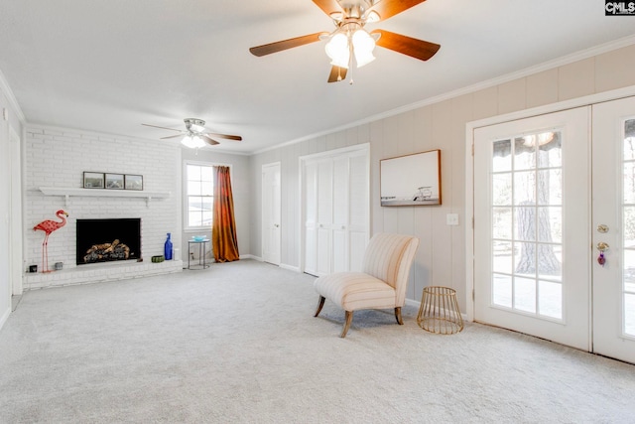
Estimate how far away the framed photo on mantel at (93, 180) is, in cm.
540.6
